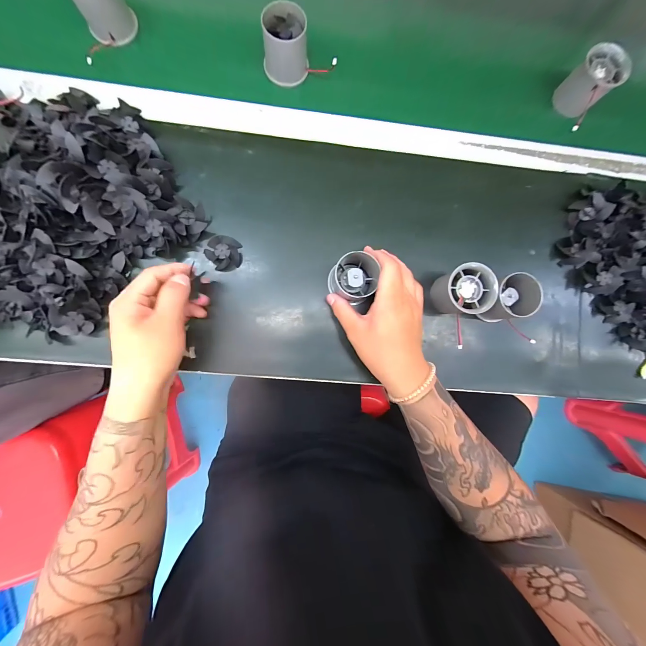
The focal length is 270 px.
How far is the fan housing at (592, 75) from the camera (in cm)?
35.8
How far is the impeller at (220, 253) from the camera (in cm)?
32.9
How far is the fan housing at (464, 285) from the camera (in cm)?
32.4
